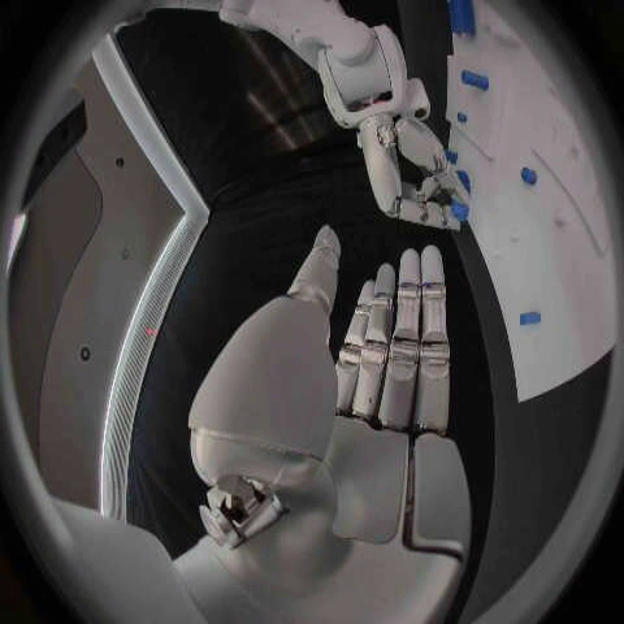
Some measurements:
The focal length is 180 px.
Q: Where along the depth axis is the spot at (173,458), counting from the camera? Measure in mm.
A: Maybe 626 mm.
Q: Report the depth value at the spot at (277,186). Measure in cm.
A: Roughly 126.3 cm from the viewpoint.
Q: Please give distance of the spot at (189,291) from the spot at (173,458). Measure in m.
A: Straight line: 0.863 m.
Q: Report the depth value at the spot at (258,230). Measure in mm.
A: About 1085 mm from the camera.
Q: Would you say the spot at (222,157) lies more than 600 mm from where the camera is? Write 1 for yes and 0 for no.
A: 1
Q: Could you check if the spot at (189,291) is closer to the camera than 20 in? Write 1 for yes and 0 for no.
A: 0
